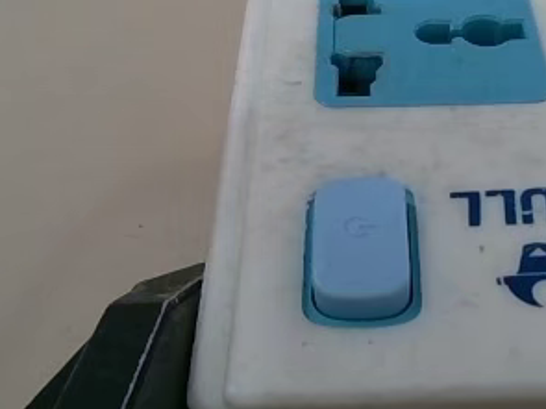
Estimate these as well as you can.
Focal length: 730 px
What's the camera's distance to the blue switch at column 358, row 252 (meters)?
0.076 m
For a 0.026 m opening, is the blue switch at column 358, row 252 narrow enough? Answer yes or no.
yes
